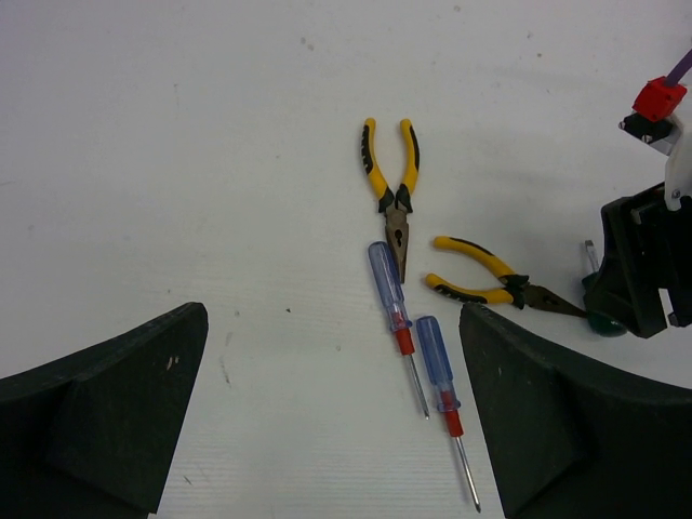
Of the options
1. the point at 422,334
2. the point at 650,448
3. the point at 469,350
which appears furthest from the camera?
the point at 422,334

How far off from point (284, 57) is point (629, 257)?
14.10 inches

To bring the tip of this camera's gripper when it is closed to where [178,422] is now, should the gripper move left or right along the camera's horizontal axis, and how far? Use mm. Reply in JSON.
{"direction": "left", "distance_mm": 46}

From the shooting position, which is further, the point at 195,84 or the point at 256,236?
the point at 195,84

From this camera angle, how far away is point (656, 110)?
0.839 ft

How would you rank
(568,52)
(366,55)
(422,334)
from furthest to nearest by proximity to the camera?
(568,52)
(366,55)
(422,334)

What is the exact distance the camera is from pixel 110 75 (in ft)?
1.301

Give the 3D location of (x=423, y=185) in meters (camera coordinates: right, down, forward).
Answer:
(0.073, -0.078, 0.412)

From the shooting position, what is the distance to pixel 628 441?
0.199 ft

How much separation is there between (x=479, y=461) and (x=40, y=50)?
54.6cm

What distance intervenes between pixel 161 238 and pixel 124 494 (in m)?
0.302

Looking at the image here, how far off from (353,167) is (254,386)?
219 mm

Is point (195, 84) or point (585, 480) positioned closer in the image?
point (585, 480)

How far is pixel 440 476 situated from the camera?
349 mm

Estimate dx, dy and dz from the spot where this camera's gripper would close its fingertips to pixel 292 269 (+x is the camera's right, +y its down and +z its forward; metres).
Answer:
(-0.044, -0.012, 0.225)

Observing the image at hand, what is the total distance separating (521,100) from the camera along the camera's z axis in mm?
454

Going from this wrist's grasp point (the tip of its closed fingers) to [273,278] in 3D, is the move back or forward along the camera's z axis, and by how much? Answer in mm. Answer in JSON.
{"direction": "forward", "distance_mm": 221}

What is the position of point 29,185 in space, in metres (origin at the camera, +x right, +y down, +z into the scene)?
(-0.277, -0.069, 0.362)

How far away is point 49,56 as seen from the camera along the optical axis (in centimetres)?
39.3

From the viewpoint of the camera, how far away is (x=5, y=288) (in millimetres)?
339

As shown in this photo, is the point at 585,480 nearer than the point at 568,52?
Yes

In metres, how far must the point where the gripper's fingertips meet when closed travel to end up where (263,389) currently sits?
0.225

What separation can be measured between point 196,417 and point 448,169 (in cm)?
32.2

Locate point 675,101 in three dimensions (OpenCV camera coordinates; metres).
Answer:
(0.197, -0.099, 0.252)

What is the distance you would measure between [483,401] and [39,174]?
1.345 ft

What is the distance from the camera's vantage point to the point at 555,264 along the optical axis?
1.347 ft

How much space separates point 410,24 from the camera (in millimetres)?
459
